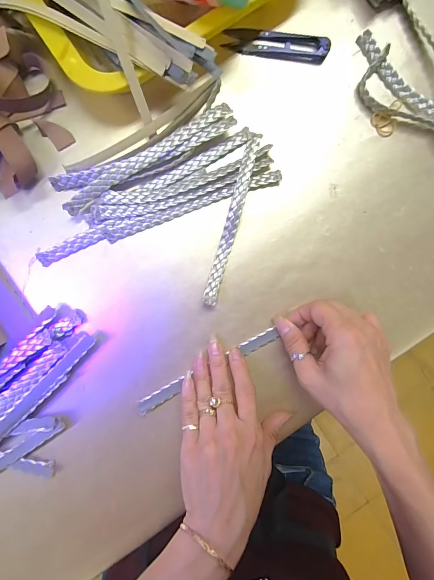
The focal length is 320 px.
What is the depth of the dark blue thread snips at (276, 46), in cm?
30.5
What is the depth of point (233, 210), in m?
0.294
